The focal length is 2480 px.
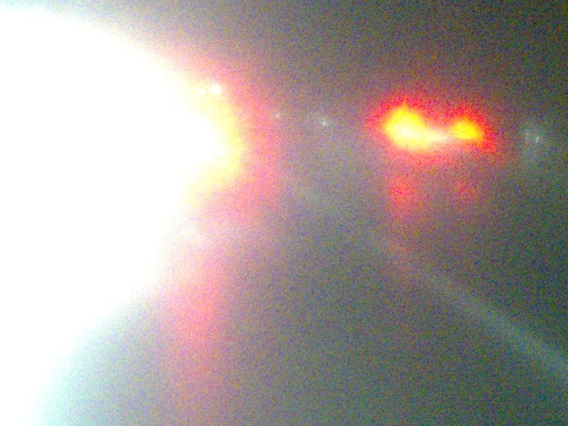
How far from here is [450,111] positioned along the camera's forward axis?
167ft

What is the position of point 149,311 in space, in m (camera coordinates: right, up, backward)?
(-1.35, -0.98, -24.98)

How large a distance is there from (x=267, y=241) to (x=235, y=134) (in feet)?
3.70

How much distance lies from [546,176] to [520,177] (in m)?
0.58

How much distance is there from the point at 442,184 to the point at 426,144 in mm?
898

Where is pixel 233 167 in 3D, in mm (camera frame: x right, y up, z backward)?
(-507, 452, -25105)

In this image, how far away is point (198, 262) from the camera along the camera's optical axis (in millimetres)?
24967

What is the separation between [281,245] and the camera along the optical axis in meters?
25.2

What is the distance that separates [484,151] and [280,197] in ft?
85.7

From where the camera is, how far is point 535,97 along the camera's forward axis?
179 feet

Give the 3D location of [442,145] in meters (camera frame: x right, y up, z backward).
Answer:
(3.23, 1.38, -50.77)

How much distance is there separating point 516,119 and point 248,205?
3026 cm

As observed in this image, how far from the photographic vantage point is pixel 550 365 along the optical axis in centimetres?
1462

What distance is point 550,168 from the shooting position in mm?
54756

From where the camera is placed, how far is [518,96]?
54820 mm

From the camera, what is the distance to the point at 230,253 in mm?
25144

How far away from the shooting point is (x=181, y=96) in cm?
2501
